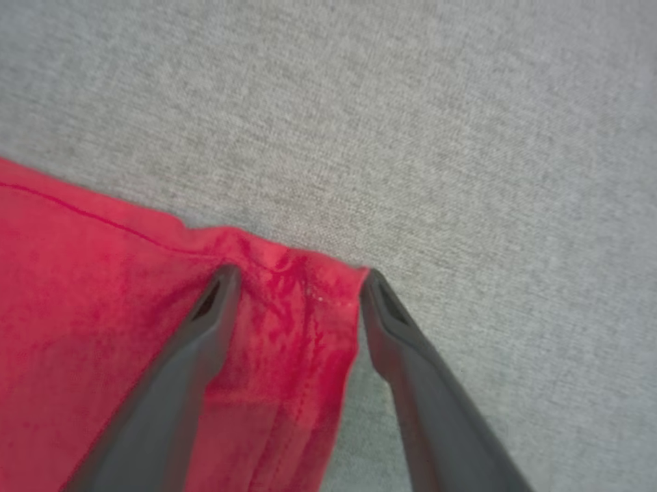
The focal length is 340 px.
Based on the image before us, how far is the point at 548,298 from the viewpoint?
123 millimetres

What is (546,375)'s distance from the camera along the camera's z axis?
12.2 centimetres

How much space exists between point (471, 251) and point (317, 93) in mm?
70

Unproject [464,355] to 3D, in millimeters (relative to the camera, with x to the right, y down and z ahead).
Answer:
(43, 35, 113)

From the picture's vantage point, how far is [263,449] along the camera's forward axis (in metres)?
0.093

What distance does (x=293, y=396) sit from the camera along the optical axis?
95 millimetres

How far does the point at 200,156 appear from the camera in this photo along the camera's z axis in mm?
91

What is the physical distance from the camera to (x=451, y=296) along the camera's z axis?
11.2cm

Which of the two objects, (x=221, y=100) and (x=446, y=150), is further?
(x=446, y=150)

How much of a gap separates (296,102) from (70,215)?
0.231 ft

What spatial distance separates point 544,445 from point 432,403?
8.5 centimetres

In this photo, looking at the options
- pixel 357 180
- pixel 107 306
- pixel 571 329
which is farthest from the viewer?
pixel 571 329

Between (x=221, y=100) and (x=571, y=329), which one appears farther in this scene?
(x=571, y=329)

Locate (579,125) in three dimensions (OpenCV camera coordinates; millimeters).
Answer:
(90, -44, 130)

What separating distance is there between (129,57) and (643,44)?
194 mm

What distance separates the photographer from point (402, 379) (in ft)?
0.252

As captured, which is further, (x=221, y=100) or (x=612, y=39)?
(x=612, y=39)

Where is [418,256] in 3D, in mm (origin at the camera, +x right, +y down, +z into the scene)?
(28, 3, 109)

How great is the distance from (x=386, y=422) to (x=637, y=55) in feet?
0.562

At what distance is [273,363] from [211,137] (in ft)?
0.219

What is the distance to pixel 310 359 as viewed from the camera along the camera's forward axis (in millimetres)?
96

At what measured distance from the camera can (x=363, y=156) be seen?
10.5cm

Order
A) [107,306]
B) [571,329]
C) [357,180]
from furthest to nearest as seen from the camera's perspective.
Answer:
1. [571,329]
2. [357,180]
3. [107,306]
